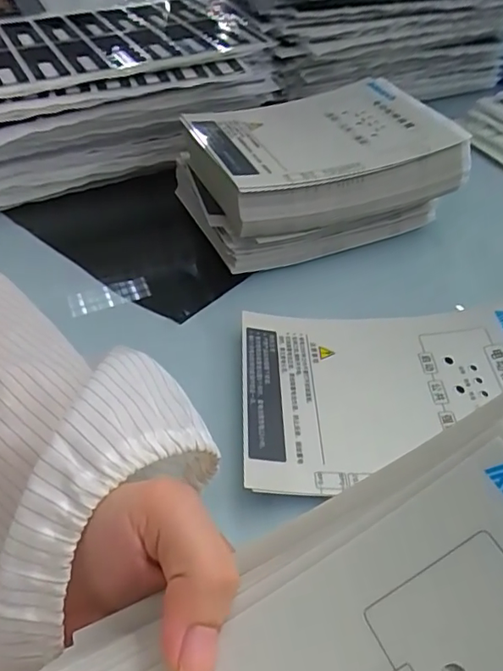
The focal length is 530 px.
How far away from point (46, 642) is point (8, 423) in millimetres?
90

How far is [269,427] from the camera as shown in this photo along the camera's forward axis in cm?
28.6

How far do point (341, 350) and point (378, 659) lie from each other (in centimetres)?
21.0

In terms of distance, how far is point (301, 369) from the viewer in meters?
0.322

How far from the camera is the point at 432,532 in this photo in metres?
0.153

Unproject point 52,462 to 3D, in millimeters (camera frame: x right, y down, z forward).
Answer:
(-73, 47, 194)

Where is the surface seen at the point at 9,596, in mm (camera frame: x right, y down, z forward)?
(-83, 90, 182)

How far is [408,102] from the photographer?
1.392 feet

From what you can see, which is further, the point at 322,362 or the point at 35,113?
the point at 35,113

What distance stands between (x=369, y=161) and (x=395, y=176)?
0.022 m

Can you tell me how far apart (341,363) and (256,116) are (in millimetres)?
241

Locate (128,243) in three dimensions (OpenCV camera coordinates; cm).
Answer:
(-12.3, -9.2, 52.8)

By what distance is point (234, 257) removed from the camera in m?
0.383

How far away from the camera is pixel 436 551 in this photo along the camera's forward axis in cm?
15.0

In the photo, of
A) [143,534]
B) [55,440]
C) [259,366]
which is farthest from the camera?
[259,366]

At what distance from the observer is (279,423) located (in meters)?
0.289

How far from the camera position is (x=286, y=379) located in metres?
0.315

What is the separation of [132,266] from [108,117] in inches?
5.92

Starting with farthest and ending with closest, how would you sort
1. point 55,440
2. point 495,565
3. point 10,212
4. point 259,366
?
1. point 10,212
2. point 259,366
3. point 55,440
4. point 495,565

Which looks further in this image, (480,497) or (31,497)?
(31,497)

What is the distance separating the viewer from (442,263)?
0.685m

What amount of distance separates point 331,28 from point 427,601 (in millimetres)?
511

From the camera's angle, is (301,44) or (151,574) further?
(301,44)
